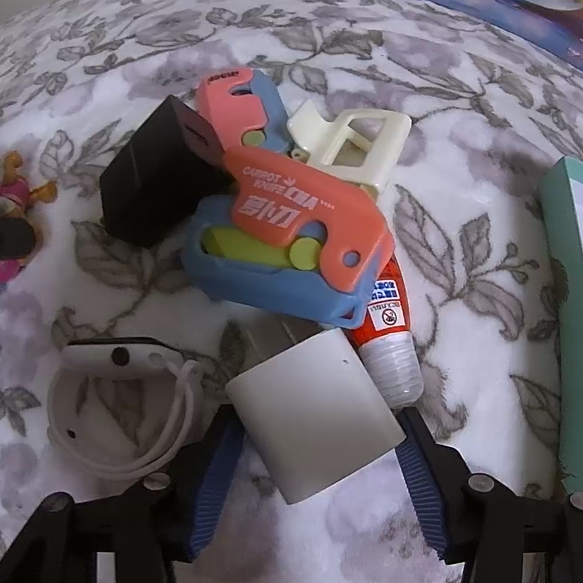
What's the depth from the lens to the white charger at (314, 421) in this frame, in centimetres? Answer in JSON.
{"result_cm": 9.9}
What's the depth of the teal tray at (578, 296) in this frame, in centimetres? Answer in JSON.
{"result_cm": 12.4}
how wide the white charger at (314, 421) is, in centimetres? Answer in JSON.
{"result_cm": 4.0}
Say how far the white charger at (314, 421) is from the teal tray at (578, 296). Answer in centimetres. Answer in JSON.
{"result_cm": 12.2}
